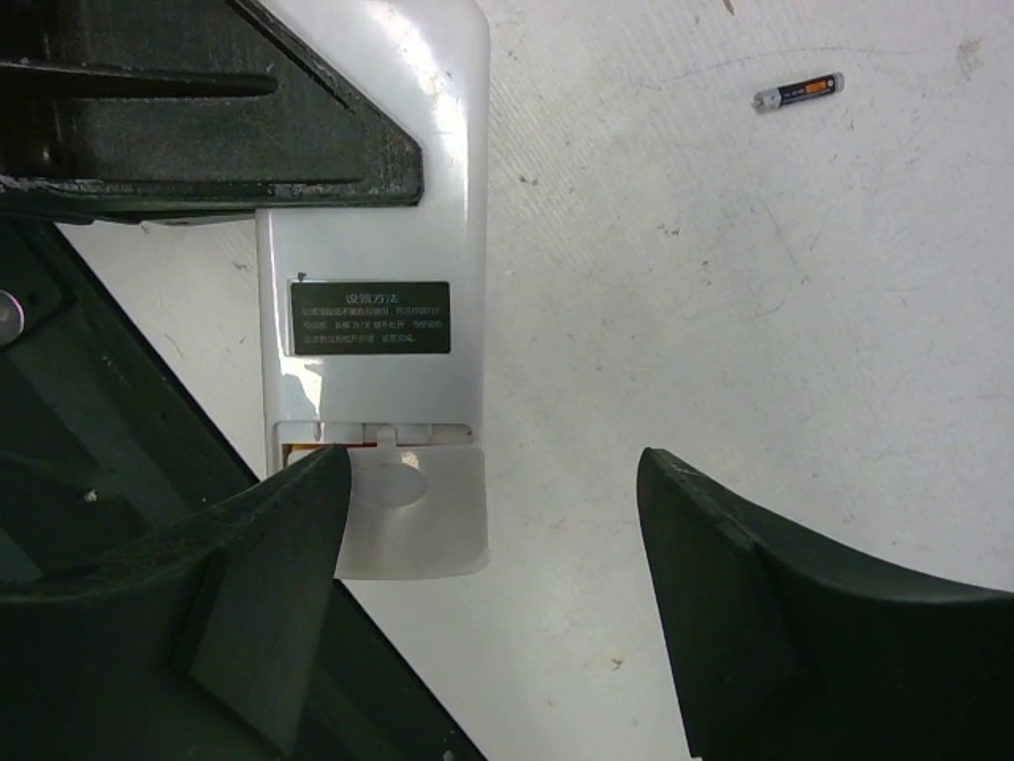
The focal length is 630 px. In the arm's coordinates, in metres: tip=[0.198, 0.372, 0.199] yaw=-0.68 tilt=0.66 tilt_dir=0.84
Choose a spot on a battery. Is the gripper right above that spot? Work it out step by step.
Battery: at (772, 99)
Where the gripper would land: (491, 457)
Error right in the image ≈ 0.146 m
Error up in the image ≈ 0.123 m
Image right, in the arm's axes = (cos(yaw), sin(yaw)) = (cos(-0.68), sin(-0.68)) = (0.778, -0.629)
Image up, in the arm's axes = (-sin(yaw), cos(yaw)) = (0.629, 0.778)
Move = error right * image right + error up * image up = 0.146 * (0.778, -0.629) + 0.123 * (0.629, 0.778) = (0.191, 0.004) m
Target = tip + move = (0.198, 0.372) + (0.191, 0.004) = (0.389, 0.376) m
Distance to move = sqrt(0.191^2 + 0.004^2) = 0.191 m
Lined up (within 0.02 m)? 0.191 >= 0.02, so no
